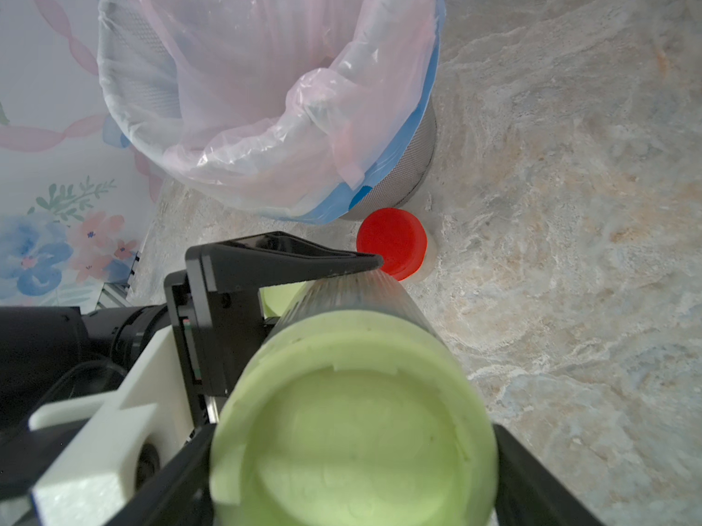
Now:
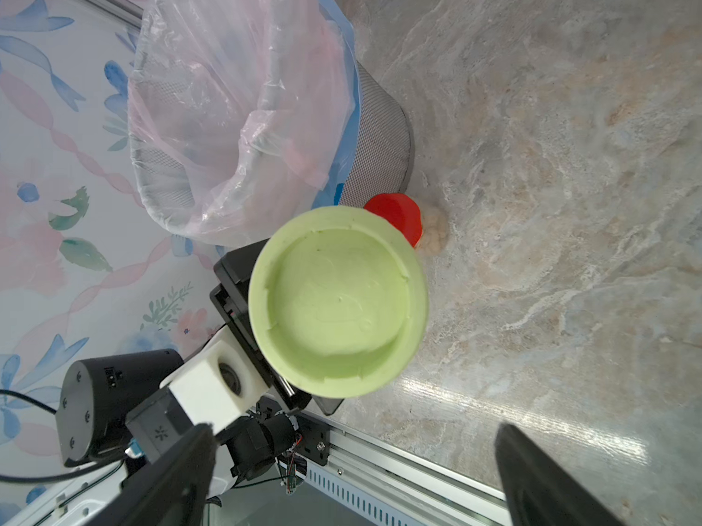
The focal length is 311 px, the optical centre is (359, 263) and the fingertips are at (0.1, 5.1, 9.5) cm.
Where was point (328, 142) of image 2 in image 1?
[379, 138]
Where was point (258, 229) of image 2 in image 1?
[258, 198]
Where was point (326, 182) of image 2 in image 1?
[357, 180]
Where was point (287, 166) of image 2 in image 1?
[330, 148]
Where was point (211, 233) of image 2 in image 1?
[197, 181]
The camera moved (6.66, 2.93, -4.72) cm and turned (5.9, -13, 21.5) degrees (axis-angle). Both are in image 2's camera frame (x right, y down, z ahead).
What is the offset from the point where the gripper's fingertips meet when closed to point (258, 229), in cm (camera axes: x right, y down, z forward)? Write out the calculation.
In image 1: (258, 198)
Lens distortion: small
Corrected for the turn = (258, 198) rotated by (-5.9, 13, -21.5) degrees = (321, 259)
Disparity in x = 321 - 258 = 63 px
Pixels from centre = 321 - 359 = -38 px
Depth = (focal length * move right - pixels from centre * move ahead) / disparity = (311 * 6.66 - (-38) * (-4.72)) / 63 = (2071.26 - 179.36) / 63 = 1891.9 / 63 = 30.0 cm
Right of the camera: about -9.7 cm
Down from the camera: about -3.0 cm
From the fingertips = (right, down, depth) - fingertips = (-9.7, -3.0, 30.0) - (0.1, 5.1, 9.5) = (-9.8, -8.1, 20.5) cm
Would closing now pinch that exact spot? no
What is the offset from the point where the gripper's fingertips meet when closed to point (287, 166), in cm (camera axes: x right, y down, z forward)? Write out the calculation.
In image 1: (330, 148)
Lens distortion: small
Corrected for the turn = (330, 148) rotated by (-5.9, 13, -21.5) degrees = (366, 188)
Disparity in x = 366 - 287 = 79 px
Pixels from centre = 366 - 359 = 7 px
Depth = (focal length * move right - pixels from centre * move ahead) / disparity = (311 * 6.66 - 7 * (-4.72)) / 79 = (2071.26 - (-33.04)) / 79 = 2104.3 / 79 = 26.6 cm
Right of the camera: about -6.1 cm
Down from the camera: about -7.7 cm
From the fingertips = (right, down, depth) - fingertips = (-6.1, -7.7, 26.6) - (0.1, 5.1, 9.5) = (-6.2, -12.8, 17.1) cm
Would closing now pinch that exact spot? no
